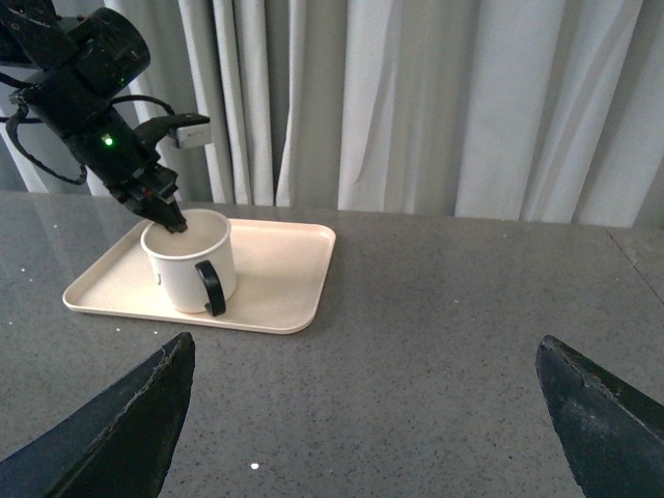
camera-nearest of the surface at 472,263 and the surface at 146,177:
The surface at 146,177.
d_depth(the surface at 379,112, the surface at 295,475):
10 inches.
Distance (the surface at 146,177, the surface at 114,390):
14 inches.
the surface at 295,475 → the surface at 472,263 length:
15 inches.
depth of the surface at 173,309:
19 inches.
the surface at 114,390 depth value:
3 inches.
